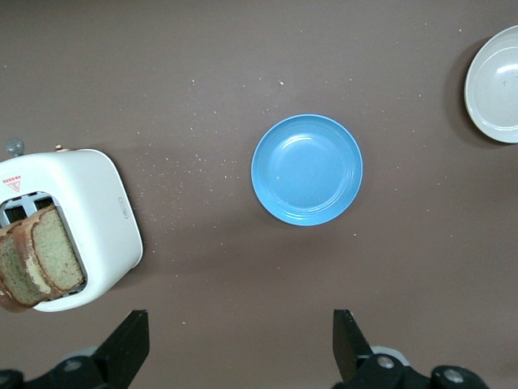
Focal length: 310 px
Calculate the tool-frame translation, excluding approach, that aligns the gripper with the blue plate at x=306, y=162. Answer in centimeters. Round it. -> Move the gripper 9 cm right and 9 cm up.
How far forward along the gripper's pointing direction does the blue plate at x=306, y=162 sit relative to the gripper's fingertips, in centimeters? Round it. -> 41 cm more.
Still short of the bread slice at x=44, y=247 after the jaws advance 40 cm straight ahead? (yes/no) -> No
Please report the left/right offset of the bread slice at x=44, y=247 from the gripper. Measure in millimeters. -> From here, 252 mm left.
